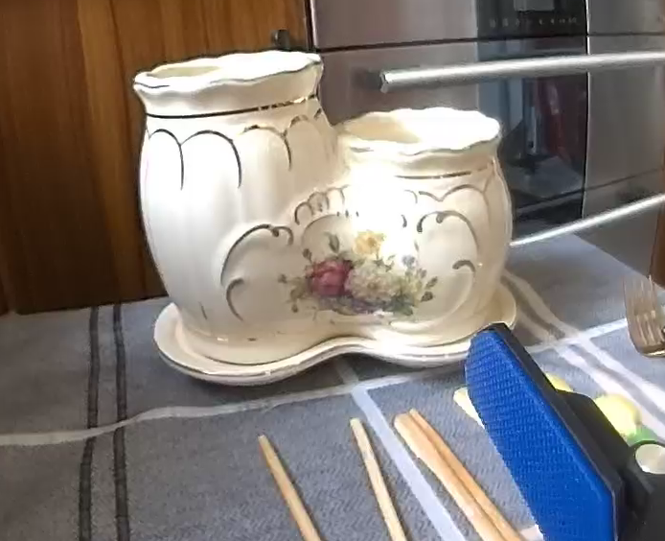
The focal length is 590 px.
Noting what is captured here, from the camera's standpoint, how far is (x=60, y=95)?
464mm

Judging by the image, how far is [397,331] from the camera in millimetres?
276

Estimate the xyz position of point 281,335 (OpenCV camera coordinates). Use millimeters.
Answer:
(-23, 30, 270)

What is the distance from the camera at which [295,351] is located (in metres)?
0.275

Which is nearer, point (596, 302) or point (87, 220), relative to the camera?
point (596, 302)

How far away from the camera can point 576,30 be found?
2.187 ft

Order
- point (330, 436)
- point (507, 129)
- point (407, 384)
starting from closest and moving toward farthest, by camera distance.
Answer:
point (330, 436), point (407, 384), point (507, 129)

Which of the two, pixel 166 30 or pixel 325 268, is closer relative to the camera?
pixel 325 268

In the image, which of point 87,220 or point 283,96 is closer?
point 283,96

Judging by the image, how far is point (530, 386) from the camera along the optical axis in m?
0.096

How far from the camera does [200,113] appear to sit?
0.223 meters

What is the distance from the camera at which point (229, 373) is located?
0.857ft

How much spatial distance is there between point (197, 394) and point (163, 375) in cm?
2.5

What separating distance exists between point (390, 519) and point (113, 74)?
43.5 centimetres

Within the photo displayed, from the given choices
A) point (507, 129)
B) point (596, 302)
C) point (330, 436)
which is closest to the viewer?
point (330, 436)

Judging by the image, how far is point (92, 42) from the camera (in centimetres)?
45.7

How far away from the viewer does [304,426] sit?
26.1 centimetres

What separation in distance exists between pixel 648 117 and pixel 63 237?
79.5 centimetres

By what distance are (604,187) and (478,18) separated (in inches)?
13.07

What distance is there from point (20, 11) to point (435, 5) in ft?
1.369

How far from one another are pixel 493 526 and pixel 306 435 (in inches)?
3.65

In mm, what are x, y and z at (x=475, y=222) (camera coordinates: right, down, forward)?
(62, -19, 248)

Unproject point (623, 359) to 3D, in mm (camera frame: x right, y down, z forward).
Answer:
(155, 52, 286)
